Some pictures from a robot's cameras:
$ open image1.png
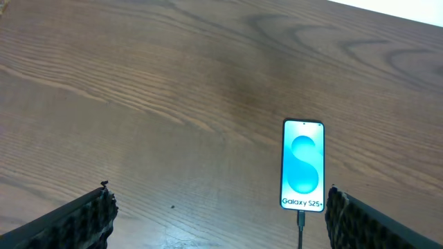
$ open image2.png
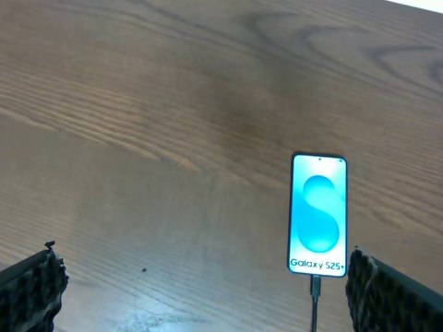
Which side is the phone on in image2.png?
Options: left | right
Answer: right
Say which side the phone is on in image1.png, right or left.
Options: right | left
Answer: right
